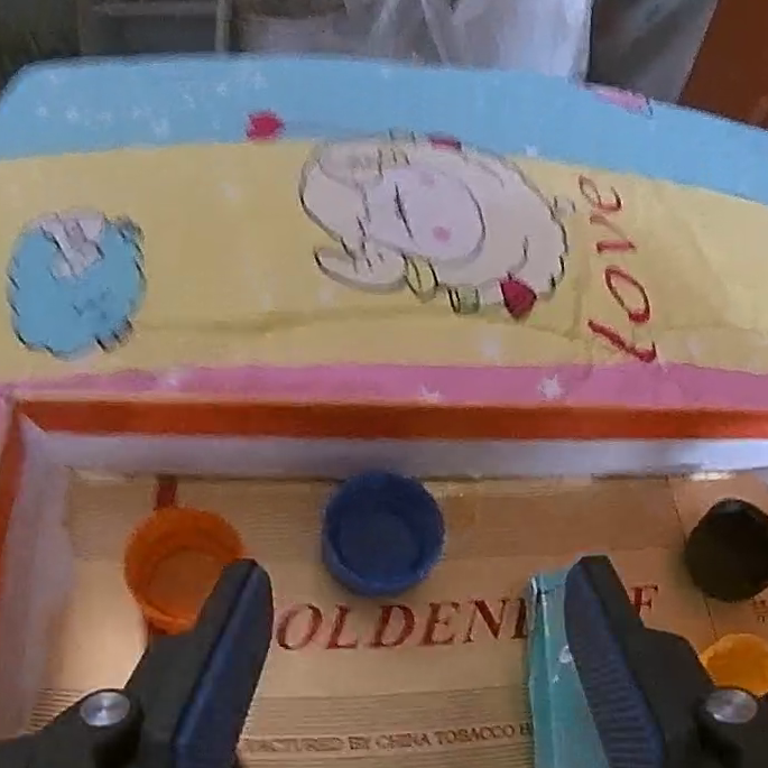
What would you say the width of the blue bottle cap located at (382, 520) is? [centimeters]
Around 3.0 cm across.
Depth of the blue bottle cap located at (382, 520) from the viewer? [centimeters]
I'd say 17.1 cm.
